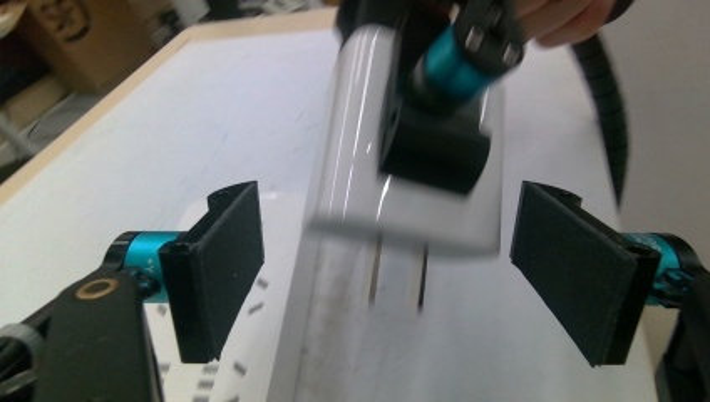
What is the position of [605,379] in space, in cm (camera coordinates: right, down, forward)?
(10.7, 7.6, 15.4)

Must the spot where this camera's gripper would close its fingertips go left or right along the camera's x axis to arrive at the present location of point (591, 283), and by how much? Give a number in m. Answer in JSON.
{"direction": "right", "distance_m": 0.040}

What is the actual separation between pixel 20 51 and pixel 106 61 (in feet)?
1.258

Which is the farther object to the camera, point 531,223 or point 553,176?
point 553,176

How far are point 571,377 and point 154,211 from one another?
296 millimetres

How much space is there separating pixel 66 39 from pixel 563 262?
2.521 m

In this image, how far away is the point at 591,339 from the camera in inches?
2.98

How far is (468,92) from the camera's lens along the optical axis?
7.5 cm

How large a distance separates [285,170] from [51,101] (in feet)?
8.222

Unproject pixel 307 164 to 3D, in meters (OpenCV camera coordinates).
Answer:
(-0.038, -0.029, 0.288)

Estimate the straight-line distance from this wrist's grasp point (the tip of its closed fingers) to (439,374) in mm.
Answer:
96

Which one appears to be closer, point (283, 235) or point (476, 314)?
point (476, 314)

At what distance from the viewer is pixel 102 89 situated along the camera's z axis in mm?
2065

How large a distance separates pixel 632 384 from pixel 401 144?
0.510 feet

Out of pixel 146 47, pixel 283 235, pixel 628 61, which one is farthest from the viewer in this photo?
pixel 146 47

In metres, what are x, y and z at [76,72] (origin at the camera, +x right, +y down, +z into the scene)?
(-1.546, -0.711, 1.996)

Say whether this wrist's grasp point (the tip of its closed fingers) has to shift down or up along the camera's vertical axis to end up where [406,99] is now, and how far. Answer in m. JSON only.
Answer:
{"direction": "up", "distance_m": 0.030}

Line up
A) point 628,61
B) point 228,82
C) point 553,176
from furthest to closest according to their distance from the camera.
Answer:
point 628,61, point 228,82, point 553,176

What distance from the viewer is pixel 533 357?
16.5 centimetres

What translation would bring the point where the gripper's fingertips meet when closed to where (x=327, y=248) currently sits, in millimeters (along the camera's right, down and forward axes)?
(-27, 23, 116)

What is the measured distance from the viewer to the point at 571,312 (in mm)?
82

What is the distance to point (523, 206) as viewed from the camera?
101mm

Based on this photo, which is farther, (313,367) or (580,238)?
(313,367)

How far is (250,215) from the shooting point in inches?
3.78

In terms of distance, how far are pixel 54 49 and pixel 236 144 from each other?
228.4 cm

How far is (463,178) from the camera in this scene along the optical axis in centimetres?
8.4

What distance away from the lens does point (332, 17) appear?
1.555 feet
